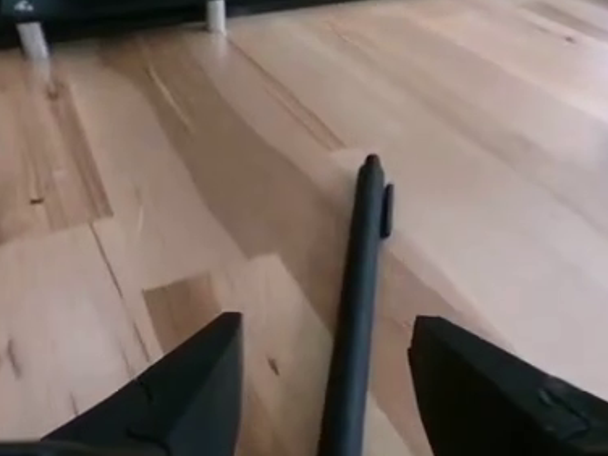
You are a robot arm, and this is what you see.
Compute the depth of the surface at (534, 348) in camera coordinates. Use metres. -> Depth: 0.146 m.
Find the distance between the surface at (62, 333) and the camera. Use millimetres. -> Looks like 142 mm.
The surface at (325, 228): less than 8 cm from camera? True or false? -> false
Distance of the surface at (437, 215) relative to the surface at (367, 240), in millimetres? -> They're about 35 mm apart.
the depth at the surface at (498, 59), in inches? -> Close to 12.1 in.
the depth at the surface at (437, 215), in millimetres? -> 191 mm.
